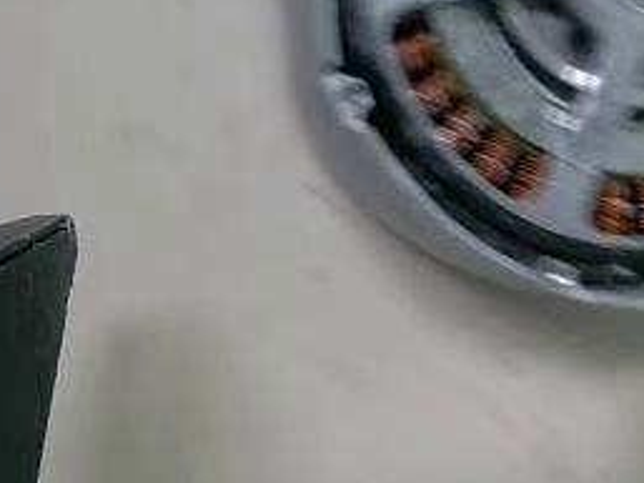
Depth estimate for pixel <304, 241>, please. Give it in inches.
Its depth is about 5.7 inches.
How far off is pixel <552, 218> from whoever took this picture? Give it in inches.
I'd estimate 5.1 inches.
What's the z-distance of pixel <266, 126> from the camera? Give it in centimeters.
14.2 centimeters.
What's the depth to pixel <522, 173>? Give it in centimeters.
It's 13.1 centimeters away.
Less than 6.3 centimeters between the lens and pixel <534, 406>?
no
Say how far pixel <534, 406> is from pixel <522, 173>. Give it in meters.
I'd say 0.040 meters.
